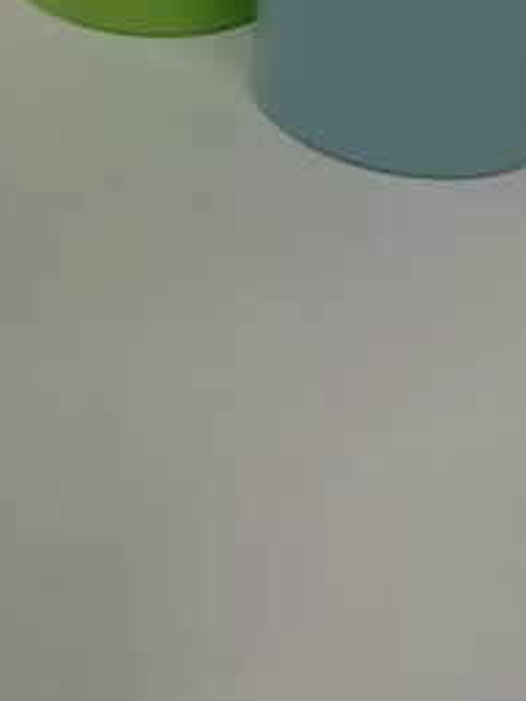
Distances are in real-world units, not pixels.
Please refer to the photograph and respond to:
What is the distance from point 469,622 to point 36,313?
183 millimetres

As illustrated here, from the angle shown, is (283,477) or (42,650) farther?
(283,477)

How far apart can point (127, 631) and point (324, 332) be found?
0.145 metres

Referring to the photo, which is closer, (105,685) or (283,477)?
(105,685)

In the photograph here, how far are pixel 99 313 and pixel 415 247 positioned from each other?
136mm

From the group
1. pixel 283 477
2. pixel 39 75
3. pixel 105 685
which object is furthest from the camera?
pixel 39 75

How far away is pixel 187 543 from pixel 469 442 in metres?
0.106

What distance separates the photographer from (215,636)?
29.8 centimetres

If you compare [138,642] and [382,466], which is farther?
[382,466]

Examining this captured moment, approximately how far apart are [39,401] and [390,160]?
0.207m

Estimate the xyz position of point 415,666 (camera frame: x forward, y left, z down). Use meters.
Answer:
(0.299, -0.041, 0.086)

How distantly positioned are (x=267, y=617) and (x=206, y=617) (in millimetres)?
17

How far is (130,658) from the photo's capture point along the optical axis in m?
0.289

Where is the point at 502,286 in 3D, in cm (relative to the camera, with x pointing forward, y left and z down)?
(43.4, -9.4, -2.6)

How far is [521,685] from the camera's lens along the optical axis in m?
0.300

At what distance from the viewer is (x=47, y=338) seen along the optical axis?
37.7 cm

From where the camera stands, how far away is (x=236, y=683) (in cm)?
28.8

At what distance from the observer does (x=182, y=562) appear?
1.030 ft

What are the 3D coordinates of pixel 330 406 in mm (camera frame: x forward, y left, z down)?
(370, -22, 19)

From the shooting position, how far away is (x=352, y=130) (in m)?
0.478

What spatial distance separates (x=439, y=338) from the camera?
40.4cm

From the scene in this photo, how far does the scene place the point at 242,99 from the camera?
520 millimetres

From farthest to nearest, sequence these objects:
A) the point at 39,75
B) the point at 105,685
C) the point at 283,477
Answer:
the point at 39,75 > the point at 283,477 > the point at 105,685
